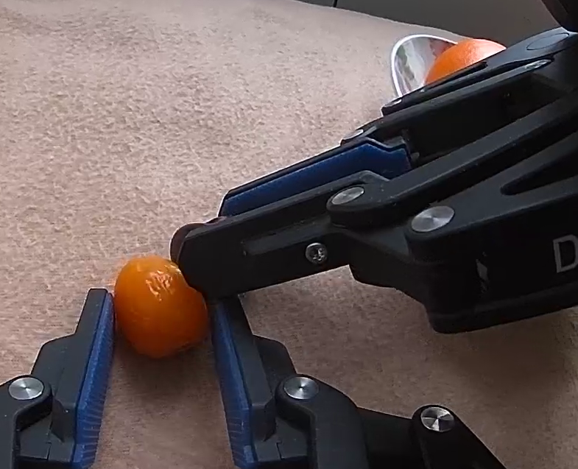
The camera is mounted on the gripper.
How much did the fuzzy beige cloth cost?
The photo can't show what the cloth cost.
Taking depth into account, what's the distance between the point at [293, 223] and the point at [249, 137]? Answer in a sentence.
From the point at [293, 223] to the point at [249, 137] it is 8.5 centimeters.
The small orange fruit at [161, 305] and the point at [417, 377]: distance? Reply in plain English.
Straight-line distance, the small orange fruit at [161, 305] to the point at [417, 377]: 9.1 centimeters.
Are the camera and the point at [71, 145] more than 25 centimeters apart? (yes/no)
No.
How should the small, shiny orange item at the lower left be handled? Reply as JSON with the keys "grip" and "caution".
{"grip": "hold it gently from opposite sides", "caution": "avoid squeezing hard, as it may be soft and could roll away"}
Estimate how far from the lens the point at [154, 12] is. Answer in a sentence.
In this image, the depth of the point at [154, 12] is roughly 20.1 centimeters.
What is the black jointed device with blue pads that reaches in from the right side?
It is a robot gripper.
